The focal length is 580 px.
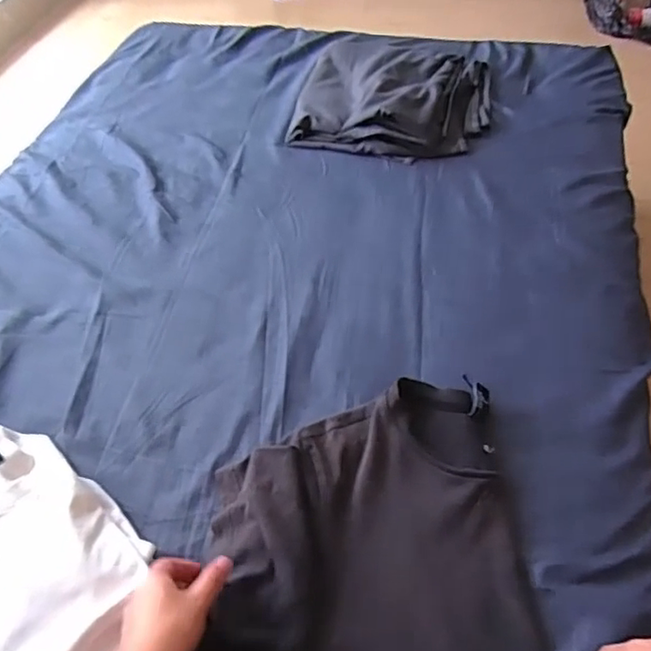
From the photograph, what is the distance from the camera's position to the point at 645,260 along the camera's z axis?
1293 millimetres

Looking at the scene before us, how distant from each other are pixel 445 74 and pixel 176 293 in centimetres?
57.8

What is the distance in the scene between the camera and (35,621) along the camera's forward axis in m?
0.519

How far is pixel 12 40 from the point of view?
190.4 cm

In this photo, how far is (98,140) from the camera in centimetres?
98.1

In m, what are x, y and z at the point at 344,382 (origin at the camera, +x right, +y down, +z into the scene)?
(0.022, 0.065, 0.662)

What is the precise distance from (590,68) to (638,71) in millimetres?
659

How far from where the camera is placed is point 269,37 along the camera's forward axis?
114.2cm

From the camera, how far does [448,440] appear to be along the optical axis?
1.912 feet

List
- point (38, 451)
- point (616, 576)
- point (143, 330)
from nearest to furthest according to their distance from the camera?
point (616, 576) < point (38, 451) < point (143, 330)

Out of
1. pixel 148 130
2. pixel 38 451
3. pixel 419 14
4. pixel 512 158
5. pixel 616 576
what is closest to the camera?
pixel 616 576

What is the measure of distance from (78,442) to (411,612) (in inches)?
15.71

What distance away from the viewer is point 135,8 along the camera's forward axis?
2054 millimetres

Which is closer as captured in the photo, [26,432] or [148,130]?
[26,432]

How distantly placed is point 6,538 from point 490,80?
3.156 feet

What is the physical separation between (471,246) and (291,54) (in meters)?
0.582

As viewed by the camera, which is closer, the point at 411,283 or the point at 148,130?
the point at 411,283

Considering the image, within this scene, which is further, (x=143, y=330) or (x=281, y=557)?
(x=143, y=330)

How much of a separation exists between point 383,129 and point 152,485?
0.599m

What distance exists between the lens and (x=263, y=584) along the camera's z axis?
519mm

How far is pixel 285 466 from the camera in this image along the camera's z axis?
0.573m

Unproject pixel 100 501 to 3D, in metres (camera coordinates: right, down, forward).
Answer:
(-0.229, 0.179, 0.587)

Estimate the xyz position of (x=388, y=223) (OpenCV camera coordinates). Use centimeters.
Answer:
(8.7, -14.2, 79.9)
